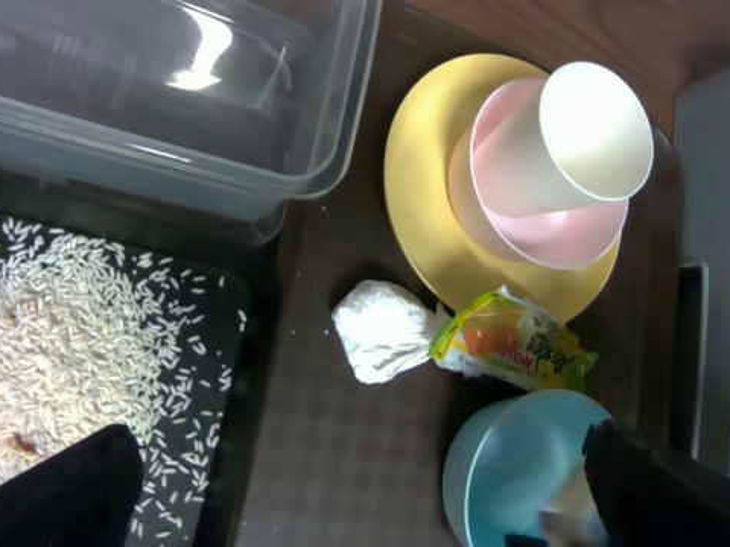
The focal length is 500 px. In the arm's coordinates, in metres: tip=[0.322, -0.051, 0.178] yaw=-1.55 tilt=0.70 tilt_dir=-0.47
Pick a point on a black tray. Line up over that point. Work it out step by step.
Black tray: pixel (222, 365)
Going straight down, the gripper lands at: (230, 384)
Error right in the image: about -0.005 m
Error up in the image: about 0.010 m
Image right, in the arm's axes = (cos(yaw), sin(yaw)) = (cos(-1.55), sin(-1.55)) = (0.021, -1.000)
Image up, in the arm's axes = (-sin(yaw), cos(yaw)) = (1.000, 0.021)
Move = error right * image right + error up * image up = -0.005 * (0.021, -1.000) + 0.010 * (1.000, 0.021) = (0.010, 0.005) m
Goal = tip + move = (0.322, -0.051) + (0.010, 0.005) = (0.332, -0.046) m
Length of the move = sqrt(0.010^2 + 0.005^2) = 0.011 m
Already lined up (within 0.02 m)? 0.011 < 0.02, so yes
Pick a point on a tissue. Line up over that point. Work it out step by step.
Tissue: pixel (384, 330)
Going straight down, the gripper lands at: (230, 384)
Error right in the image: about 0.077 m
Error up in the image: about 0.029 m
Image right, in the arm's axes = (cos(yaw), sin(yaw)) = (cos(-1.55), sin(-1.55)) = (0.021, -1.000)
Image up, in the arm's axes = (-sin(yaw), cos(yaw)) = (1.000, 0.021)
Move = error right * image right + error up * image up = 0.077 * (0.021, -1.000) + 0.029 * (1.000, 0.021) = (0.031, -0.076) m
Goal = tip + move = (0.322, -0.051) + (0.031, -0.076) = (0.353, -0.127) m
Length of the move = sqrt(0.031^2 + (-0.076)^2) = 0.082 m
Already lined up (within 0.02 m)? 0.082 >= 0.02, so no
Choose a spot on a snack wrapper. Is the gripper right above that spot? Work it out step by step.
Snack wrapper: pixel (516, 342)
Going straight down, the gripper lands at: (230, 384)
Error right in the image: about 0.157 m
Error up in the image: about 0.025 m
Image right, in the arm's axes = (cos(yaw), sin(yaw)) = (cos(-1.55), sin(-1.55)) = (0.021, -1.000)
Image up, in the arm's axes = (-sin(yaw), cos(yaw)) = (1.000, 0.021)
Move = error right * image right + error up * image up = 0.157 * (0.021, -1.000) + 0.025 * (1.000, 0.021) = (0.028, -0.156) m
Goal = tip + move = (0.322, -0.051) + (0.028, -0.156) = (0.350, -0.207) m
Length of the move = sqrt(0.028^2 + (-0.156)^2) = 0.158 m
Lined up (within 0.02 m)? 0.158 >= 0.02, so no
